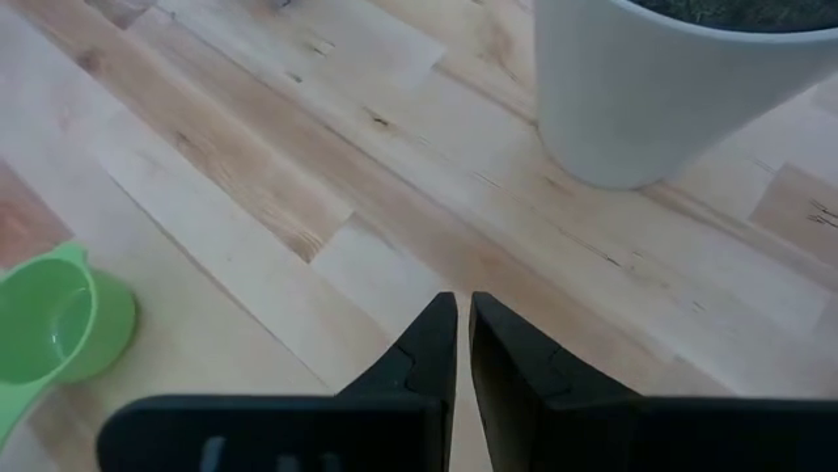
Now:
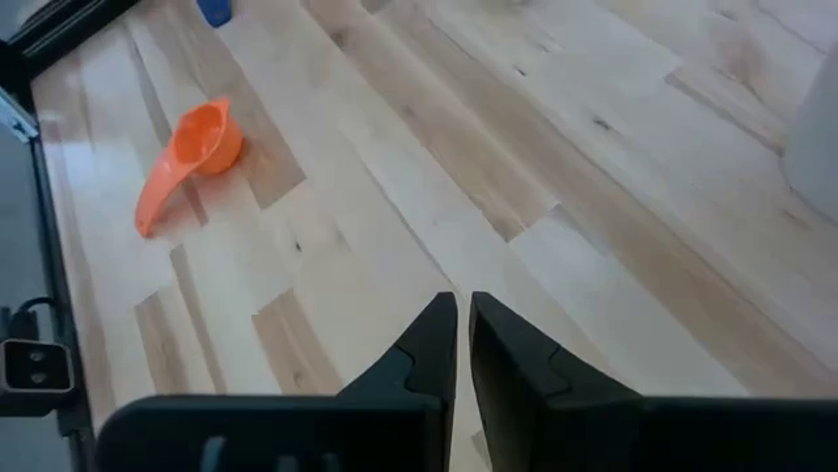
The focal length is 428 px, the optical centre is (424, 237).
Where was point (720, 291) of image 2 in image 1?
[508, 267]
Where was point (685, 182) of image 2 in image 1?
[464, 168]
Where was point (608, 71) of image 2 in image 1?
[380, 66]
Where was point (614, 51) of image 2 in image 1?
[383, 46]
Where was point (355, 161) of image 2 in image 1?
[128, 206]
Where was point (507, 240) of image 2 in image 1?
[307, 261]
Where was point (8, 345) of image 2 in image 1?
out of view
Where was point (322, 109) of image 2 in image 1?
[77, 150]
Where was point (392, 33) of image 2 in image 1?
[148, 50]
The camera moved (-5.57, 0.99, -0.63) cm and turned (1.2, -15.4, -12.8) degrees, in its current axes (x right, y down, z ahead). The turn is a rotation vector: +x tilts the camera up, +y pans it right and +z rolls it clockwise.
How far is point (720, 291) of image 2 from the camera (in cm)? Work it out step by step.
In image 1: (508, 267)
Lens distortion: small
Without the rotation = (508, 267) rotated by (-1.2, 15.4, 12.8) degrees = (626, 313)
Parallax in x = 626 - 720 = -94 px
Pixels from centre = 626 - 424 = 202 px
Depth = (focal length × move right - pixels from centre × move ahead) / parallax = (428 × (-5.57) - 202 × (-0.63)) / (-94) = (-2383.96 - (-127.26)) / (-94) = -2256.7 / (-94) = 24.0 cm
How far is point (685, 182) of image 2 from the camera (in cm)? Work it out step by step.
In image 1: (464, 168)
Lens distortion: small
Without the rotation = (464, 168) rotated by (-1.2, 15.4, 12.8) degrees = (600, 197)
Parallax in x = 600 - 685 = -85 px
Pixels from centre = 600 - 424 = 176 px
Depth = (focal length × move right - pixels from centre × move ahead) / parallax = (428 × (-5.57) - 176 × (-0.63)) / (-85) = (-2383.96 - (-110.88)) / (-85) = -2273.08 / (-85) = 26.7 cm
